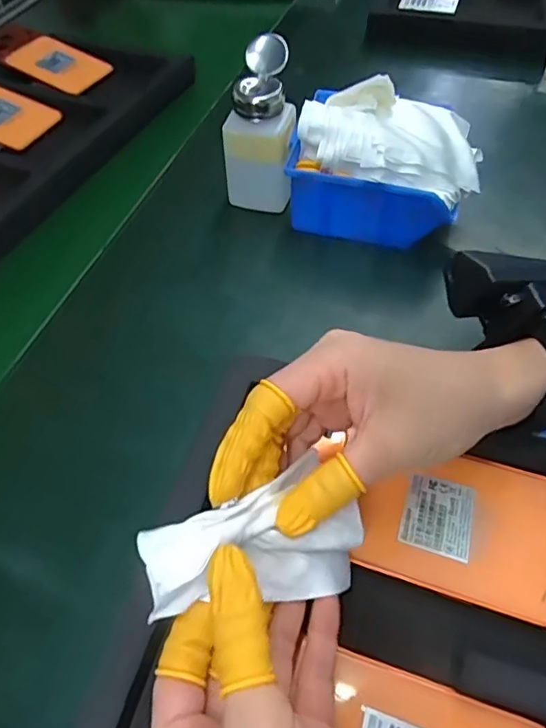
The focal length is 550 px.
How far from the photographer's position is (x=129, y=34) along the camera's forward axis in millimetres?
959

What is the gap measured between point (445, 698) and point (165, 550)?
0.459 feet

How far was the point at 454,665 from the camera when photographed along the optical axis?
26.9 cm

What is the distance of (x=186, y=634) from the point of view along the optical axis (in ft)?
0.76

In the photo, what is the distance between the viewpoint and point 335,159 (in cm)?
38.3

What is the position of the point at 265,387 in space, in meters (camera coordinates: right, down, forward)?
(-0.003, 0.009, 0.239)

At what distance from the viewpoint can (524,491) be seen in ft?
1.01

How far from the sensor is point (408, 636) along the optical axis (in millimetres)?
277

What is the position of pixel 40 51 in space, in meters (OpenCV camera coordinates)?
(-0.266, -0.358, 0.583)

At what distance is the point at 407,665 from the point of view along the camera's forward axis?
27.0 centimetres

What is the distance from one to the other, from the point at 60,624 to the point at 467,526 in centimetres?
21.6

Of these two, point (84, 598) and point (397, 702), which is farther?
point (84, 598)

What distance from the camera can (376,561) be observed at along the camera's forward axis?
0.29 meters

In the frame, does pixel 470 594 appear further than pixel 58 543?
No

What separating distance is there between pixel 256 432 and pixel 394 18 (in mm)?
569

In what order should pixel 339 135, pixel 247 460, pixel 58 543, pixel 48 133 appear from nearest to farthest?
pixel 247 460
pixel 58 543
pixel 339 135
pixel 48 133

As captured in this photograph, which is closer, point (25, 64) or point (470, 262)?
point (470, 262)

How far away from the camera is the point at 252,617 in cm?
20.4

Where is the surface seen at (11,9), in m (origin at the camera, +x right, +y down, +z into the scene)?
(-0.386, -0.524, 0.744)

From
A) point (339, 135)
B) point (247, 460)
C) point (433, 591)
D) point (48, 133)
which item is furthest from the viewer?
point (48, 133)

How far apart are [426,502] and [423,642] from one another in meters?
0.07

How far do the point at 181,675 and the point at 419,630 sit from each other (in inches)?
4.62

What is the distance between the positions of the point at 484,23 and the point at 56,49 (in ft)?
1.60
